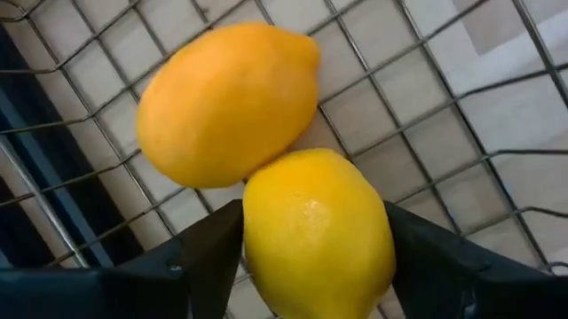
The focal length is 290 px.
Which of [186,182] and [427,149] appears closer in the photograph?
[186,182]

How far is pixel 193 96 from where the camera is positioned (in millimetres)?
88

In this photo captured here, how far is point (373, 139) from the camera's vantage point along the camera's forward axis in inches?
5.13

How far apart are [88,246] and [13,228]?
2.30 inches

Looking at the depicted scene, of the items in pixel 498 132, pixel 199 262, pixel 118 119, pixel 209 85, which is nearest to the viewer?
pixel 199 262

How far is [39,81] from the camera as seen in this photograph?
0.15 meters

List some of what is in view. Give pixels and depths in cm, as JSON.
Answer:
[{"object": "lemon", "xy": [317, 235], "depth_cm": 7.6}]

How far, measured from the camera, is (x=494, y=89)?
119 mm

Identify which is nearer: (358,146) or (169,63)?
(169,63)

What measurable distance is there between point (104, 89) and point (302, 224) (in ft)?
0.43

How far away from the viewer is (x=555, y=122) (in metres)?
0.12

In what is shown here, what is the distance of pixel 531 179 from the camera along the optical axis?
123 mm

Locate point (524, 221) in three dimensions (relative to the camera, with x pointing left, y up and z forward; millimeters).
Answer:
(-106, -26, 127)

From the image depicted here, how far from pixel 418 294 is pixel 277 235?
1.63 inches

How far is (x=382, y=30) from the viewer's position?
4.78 inches

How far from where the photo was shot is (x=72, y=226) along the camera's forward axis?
13.6 centimetres

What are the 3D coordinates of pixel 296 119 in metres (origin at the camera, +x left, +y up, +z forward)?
(-0.003, 0.015, 0.098)

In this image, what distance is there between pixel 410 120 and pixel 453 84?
2.2 centimetres
